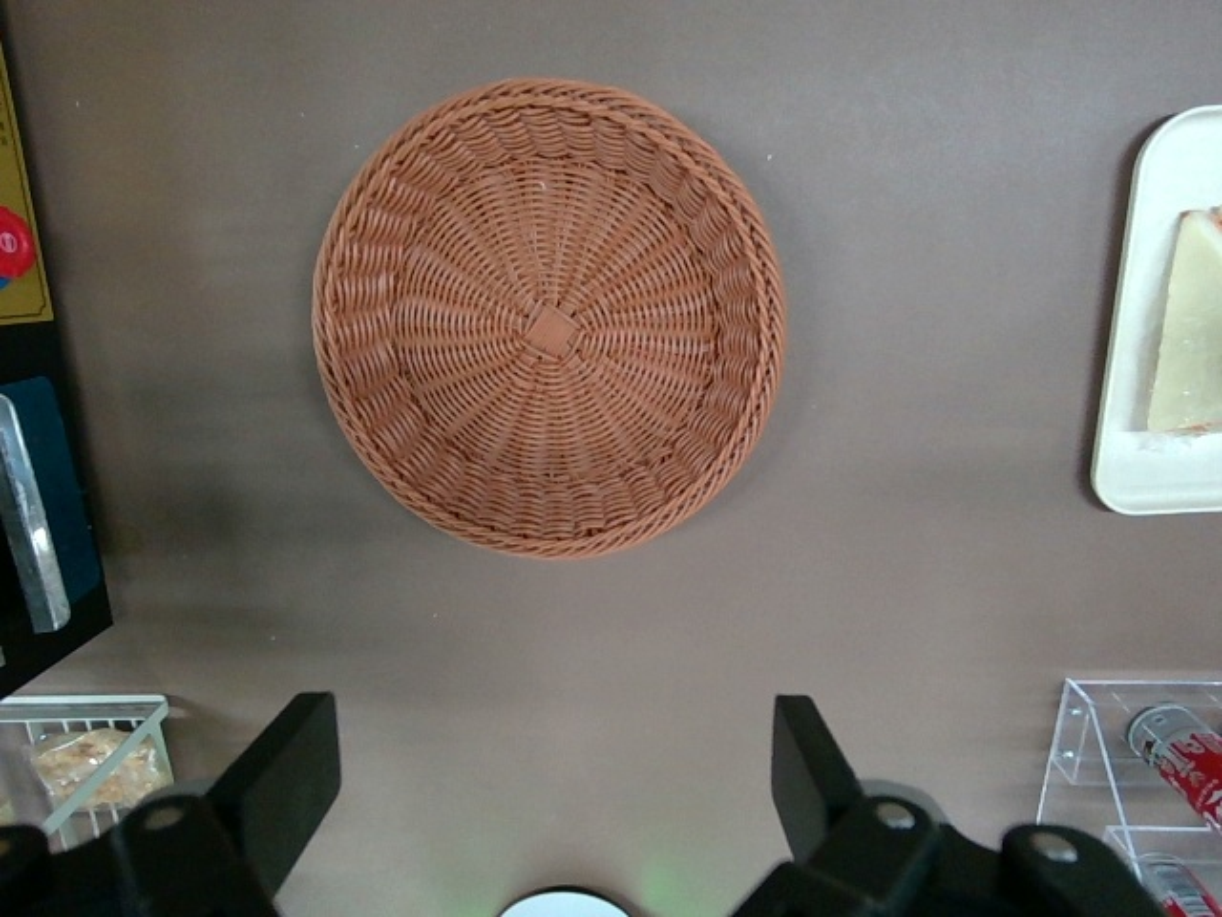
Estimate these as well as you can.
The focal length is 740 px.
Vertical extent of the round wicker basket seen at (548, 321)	2 inches
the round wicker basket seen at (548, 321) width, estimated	11 inches
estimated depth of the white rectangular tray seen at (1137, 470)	20 inches
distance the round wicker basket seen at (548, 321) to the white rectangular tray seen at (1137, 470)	17 inches
